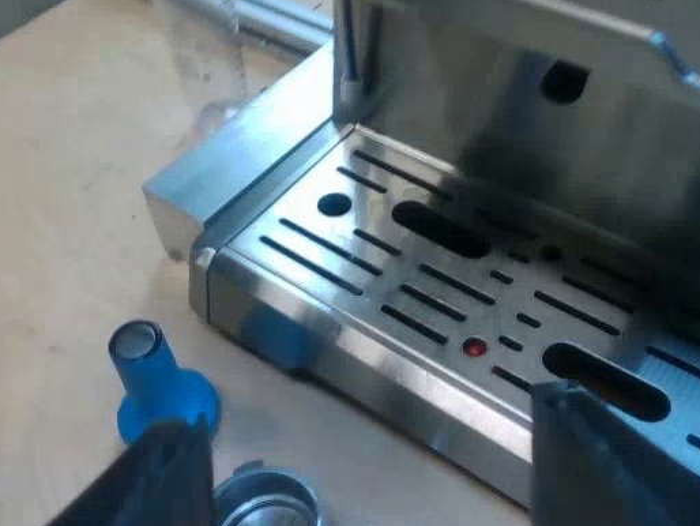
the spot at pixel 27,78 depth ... 64 centimetres
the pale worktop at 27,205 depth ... 55 centimetres
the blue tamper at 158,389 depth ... 39 centimetres
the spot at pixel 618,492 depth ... 9 centimetres
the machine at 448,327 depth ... 38 centimetres
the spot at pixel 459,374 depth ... 37 centimetres
